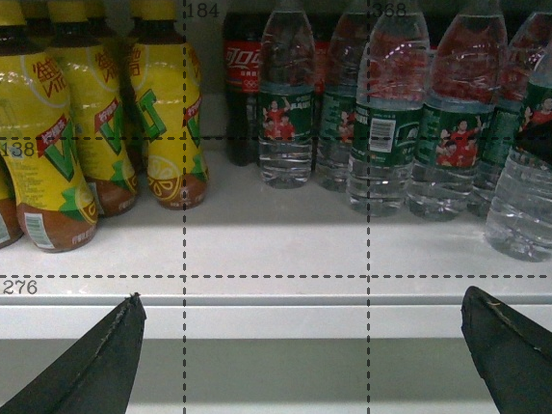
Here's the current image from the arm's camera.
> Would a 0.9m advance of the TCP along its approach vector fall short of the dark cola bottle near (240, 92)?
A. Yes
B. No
B.
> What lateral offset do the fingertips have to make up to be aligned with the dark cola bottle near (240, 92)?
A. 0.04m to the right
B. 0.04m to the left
B.
